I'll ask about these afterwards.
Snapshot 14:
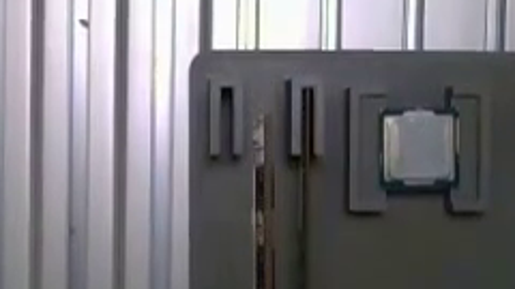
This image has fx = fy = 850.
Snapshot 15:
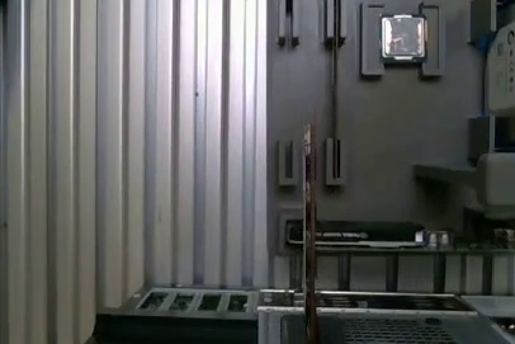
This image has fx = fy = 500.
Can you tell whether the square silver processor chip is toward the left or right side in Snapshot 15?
right
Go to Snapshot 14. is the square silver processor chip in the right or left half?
right
